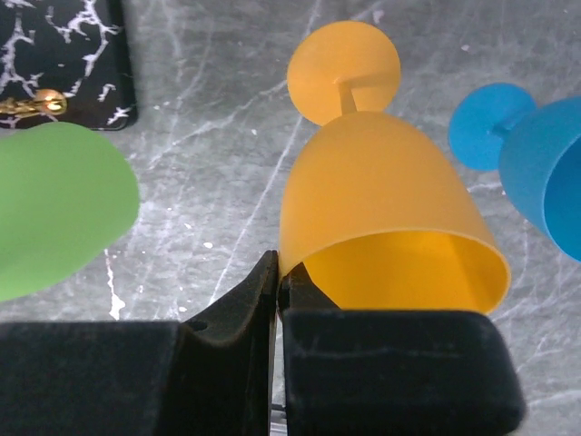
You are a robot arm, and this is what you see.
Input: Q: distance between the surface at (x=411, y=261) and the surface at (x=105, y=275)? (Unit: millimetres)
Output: 368
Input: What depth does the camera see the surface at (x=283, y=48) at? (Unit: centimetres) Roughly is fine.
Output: 30
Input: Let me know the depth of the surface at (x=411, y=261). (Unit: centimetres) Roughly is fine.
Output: 16
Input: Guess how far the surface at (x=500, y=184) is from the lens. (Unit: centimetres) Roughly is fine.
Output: 33
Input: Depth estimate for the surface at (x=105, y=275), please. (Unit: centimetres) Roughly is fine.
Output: 41
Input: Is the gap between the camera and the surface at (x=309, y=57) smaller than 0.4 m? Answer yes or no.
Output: Yes.
